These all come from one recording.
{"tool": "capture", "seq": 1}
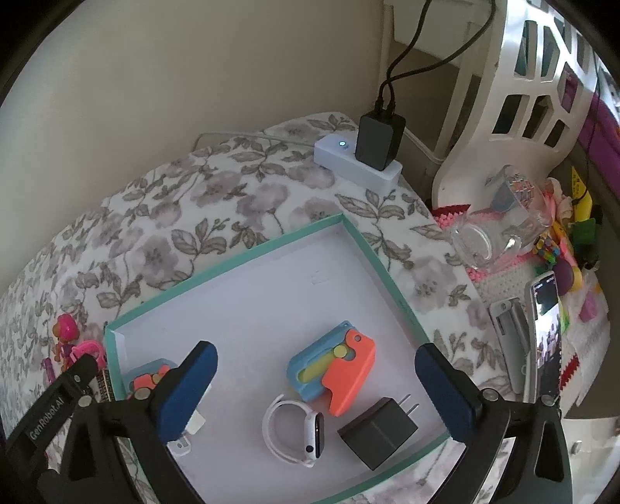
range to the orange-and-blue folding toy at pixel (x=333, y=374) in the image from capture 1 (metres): 0.175
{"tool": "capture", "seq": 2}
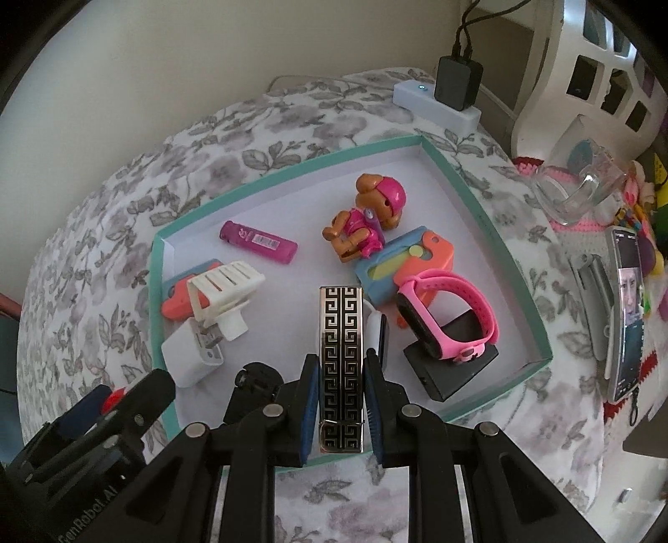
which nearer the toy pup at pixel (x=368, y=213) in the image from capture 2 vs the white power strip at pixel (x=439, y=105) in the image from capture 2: toy pup
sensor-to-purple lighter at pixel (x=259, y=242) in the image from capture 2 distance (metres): 0.210
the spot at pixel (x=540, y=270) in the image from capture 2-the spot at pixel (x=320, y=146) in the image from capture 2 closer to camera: spot at pixel (x=540, y=270) in the image from capture 2
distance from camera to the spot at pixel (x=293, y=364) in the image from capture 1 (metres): 0.182
